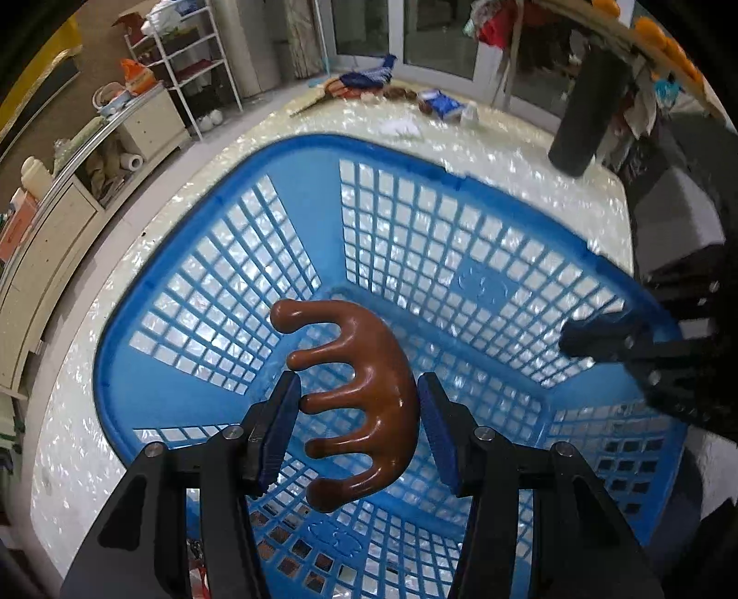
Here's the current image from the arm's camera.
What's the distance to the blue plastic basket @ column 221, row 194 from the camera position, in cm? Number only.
11.2
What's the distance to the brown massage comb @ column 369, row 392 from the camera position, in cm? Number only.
10.3
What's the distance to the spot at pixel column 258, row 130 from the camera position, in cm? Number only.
35.5
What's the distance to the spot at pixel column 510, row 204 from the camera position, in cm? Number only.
10.1
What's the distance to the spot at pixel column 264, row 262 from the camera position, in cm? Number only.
16.3
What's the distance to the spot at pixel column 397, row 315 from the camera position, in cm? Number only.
22.0
